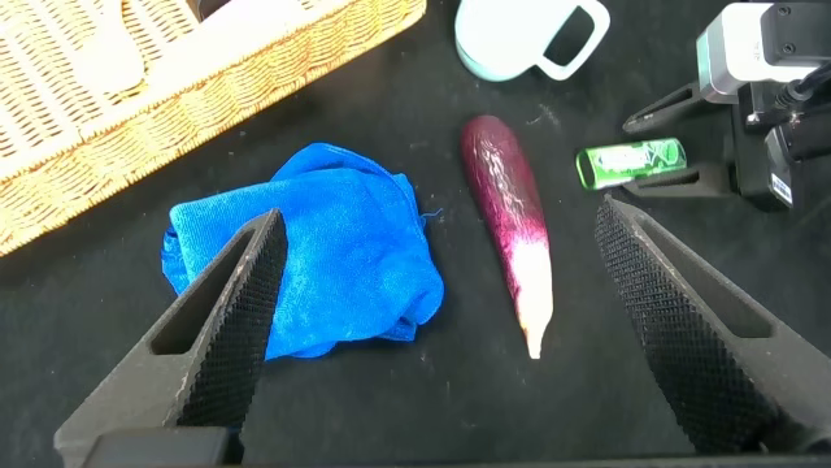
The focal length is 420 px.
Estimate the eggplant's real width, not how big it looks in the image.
3.4 centimetres.
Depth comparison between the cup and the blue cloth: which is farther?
The cup.
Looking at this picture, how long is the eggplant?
15.0 centimetres.
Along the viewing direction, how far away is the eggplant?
28.8 centimetres.
